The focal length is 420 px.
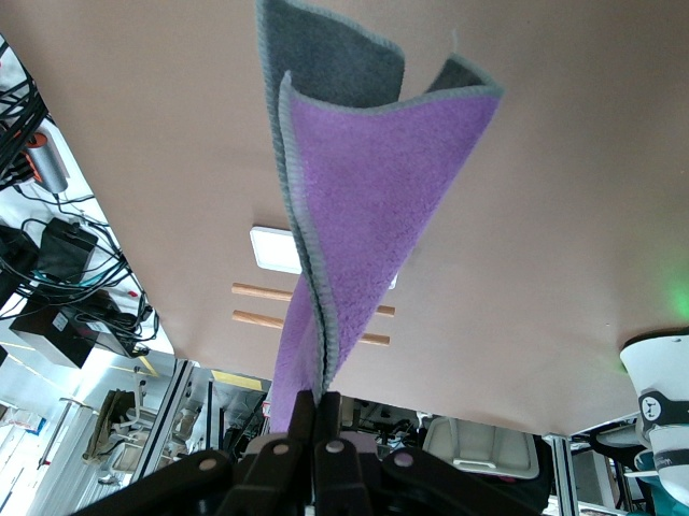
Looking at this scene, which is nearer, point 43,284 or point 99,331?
point 43,284

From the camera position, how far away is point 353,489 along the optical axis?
0.300 ft

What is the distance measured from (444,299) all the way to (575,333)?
0.843ft

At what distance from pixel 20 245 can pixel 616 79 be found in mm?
995

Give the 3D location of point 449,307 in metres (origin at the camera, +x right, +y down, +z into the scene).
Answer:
(0.186, 0.088, 0.756)

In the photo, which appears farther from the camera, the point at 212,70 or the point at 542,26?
the point at 212,70

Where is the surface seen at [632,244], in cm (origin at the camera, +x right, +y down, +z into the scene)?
(37.9, -2.0, 54.8)

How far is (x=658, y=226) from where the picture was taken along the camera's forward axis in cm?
51.4

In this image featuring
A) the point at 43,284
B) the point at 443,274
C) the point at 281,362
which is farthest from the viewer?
the point at 43,284

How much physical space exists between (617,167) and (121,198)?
684 mm

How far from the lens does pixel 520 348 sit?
0.839m

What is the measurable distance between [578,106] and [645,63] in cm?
6.0

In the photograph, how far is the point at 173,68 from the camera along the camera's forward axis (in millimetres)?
449

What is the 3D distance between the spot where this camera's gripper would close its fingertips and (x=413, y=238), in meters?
0.083

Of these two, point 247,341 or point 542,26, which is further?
point 247,341

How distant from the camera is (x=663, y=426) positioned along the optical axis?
0.658 metres

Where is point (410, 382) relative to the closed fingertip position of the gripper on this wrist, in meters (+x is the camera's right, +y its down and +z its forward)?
(0.178, 0.263, 0.930)

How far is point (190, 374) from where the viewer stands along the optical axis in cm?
124.9

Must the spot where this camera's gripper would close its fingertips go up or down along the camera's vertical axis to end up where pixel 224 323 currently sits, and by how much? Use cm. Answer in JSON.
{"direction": "down", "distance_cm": 9.0}

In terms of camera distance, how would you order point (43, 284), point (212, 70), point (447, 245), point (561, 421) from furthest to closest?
point (561, 421) > point (43, 284) > point (447, 245) > point (212, 70)

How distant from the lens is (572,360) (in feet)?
2.775

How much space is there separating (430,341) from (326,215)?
0.758 metres

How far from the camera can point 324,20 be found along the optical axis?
0.195 metres

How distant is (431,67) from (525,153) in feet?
0.490

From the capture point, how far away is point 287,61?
188 mm

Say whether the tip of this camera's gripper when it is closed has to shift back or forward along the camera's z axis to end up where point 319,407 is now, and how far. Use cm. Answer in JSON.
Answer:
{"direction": "back", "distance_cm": 1.9}

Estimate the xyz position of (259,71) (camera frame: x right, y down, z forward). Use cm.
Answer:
(-9.1, -19.8, 43.6)
